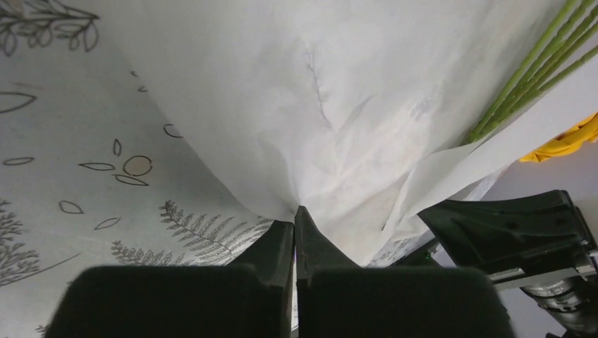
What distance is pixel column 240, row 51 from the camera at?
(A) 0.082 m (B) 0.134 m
(A)
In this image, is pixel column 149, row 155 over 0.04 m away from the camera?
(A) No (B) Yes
(B)
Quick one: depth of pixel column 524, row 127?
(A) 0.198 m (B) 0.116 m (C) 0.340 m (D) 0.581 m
(A)
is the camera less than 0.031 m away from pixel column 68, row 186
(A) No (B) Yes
(A)
